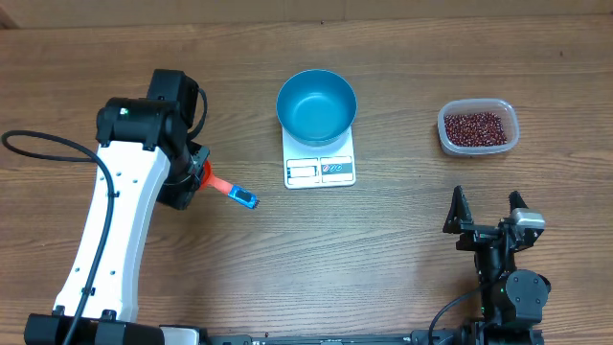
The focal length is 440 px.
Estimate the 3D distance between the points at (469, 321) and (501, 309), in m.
0.09
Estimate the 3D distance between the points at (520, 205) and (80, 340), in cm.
66.2
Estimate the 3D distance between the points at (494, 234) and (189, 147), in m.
0.49
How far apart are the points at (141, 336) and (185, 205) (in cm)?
24.5
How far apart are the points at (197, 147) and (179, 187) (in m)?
0.07
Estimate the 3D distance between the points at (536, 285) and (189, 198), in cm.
50.2
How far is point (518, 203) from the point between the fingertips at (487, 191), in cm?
5.3
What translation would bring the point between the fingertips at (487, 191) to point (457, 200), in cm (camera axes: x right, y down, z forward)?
-5.3, 1.6, -0.6
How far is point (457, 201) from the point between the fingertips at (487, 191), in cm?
5.6
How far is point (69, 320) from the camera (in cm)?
43.9
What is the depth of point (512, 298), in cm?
58.5
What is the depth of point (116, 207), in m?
0.43
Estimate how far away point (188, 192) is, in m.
0.64
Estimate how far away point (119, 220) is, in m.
0.43
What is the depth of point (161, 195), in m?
0.63
